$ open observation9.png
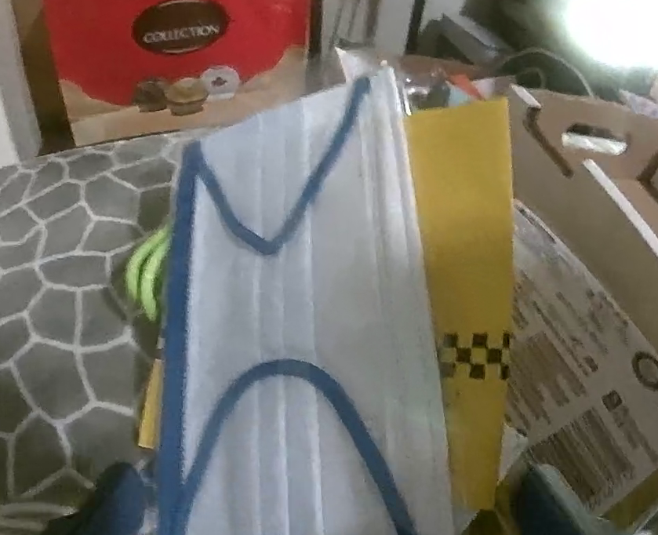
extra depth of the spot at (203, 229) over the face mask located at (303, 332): 3.8 centimeters
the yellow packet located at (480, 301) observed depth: 12.2 centimeters
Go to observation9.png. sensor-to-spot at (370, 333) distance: 13.2 centimeters
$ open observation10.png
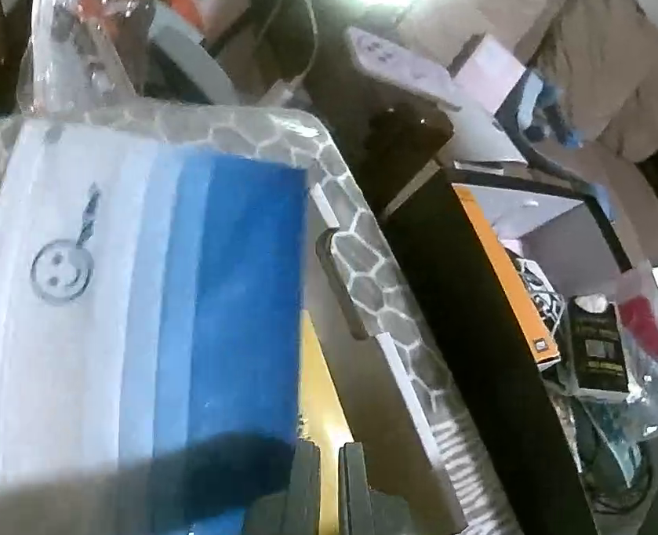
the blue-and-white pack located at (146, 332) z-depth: 13.4 centimeters
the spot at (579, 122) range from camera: 131.6 centimeters
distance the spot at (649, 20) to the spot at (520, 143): 99.0 centimeters
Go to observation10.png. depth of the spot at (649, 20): 127.6 centimeters
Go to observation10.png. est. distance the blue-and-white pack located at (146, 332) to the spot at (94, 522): 5.7 centimeters
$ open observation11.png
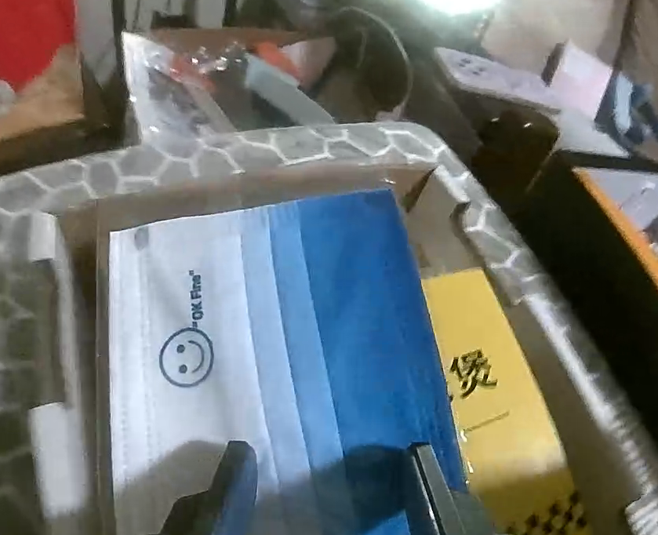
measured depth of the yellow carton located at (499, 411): 12.6 centimeters
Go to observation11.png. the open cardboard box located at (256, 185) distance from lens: 18.9 centimeters
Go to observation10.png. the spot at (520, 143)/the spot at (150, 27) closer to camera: the spot at (150, 27)
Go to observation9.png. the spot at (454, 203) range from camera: 13.7 centimeters
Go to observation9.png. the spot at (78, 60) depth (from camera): 50.2 centimeters
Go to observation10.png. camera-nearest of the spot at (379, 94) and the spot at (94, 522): the spot at (94, 522)
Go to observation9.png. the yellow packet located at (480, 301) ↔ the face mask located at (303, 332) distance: 5.2 centimeters
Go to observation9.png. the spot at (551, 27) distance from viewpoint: 73.5 centimeters
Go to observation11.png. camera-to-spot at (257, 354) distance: 13.3 centimeters
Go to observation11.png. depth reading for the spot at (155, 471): 11.5 centimeters
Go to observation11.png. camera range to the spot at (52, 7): 42.3 centimeters
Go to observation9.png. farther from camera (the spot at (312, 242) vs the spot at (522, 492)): the spot at (312, 242)
